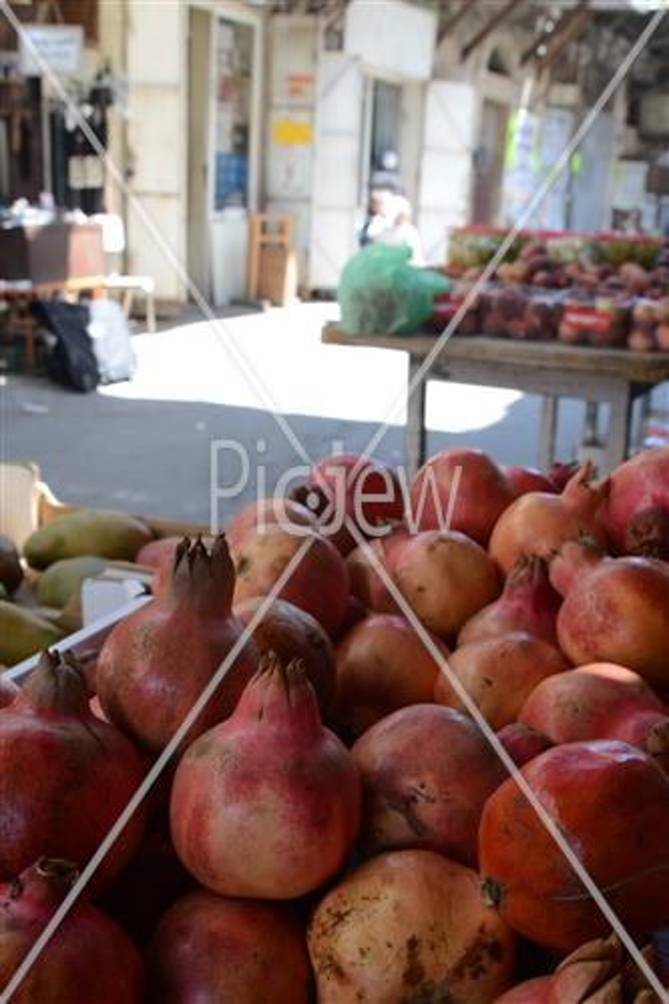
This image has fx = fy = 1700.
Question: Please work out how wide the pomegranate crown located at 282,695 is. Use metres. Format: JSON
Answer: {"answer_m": 0.035}

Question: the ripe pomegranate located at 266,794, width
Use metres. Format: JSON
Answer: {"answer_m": 0.090}

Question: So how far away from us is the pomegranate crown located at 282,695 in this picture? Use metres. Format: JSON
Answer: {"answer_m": 0.826}

